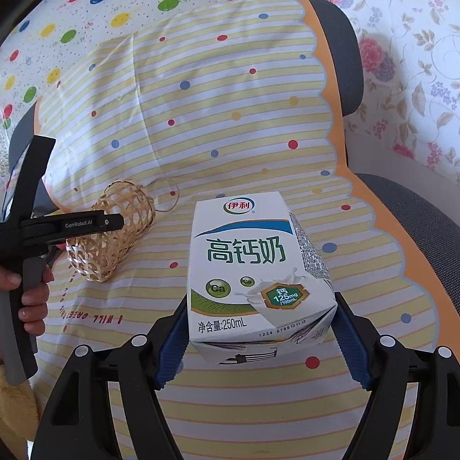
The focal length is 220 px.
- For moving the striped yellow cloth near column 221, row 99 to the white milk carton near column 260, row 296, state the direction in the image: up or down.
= down
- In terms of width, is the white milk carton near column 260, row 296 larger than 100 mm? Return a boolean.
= false
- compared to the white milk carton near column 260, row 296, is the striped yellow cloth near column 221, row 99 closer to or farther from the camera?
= farther
